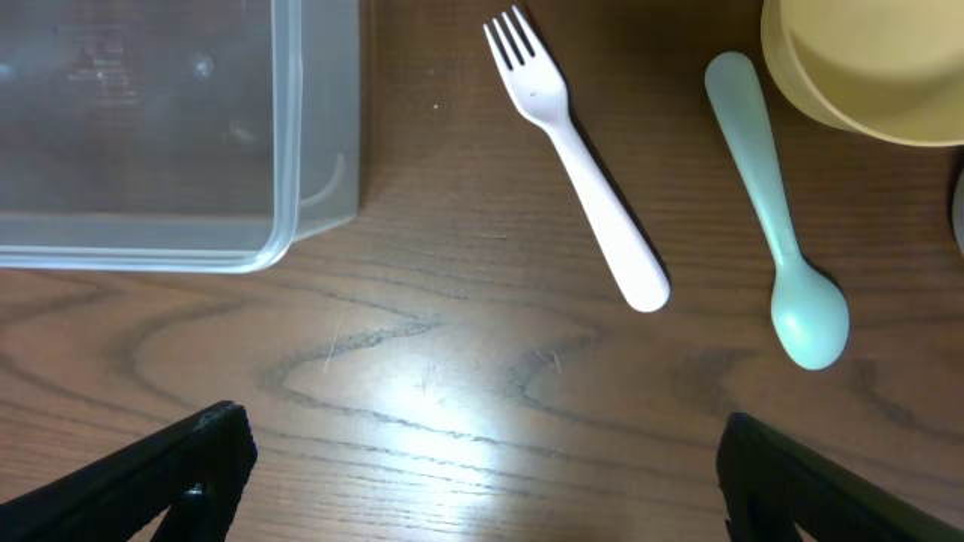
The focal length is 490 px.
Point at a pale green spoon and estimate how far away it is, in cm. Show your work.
Pixel: (776, 226)
Endpoints: (723, 53), (827, 365)
Size in the image = √((827 − 723)² + (365 − 53)²) = 329 px
True size ≈ 15.9 cm
Depth = focal length × true size ÷ size in the image = 490 × 15.9 ÷ 329 = 23.7 cm
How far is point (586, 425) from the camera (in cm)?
26.4
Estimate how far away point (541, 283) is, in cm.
25.5
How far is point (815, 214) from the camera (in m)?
0.23
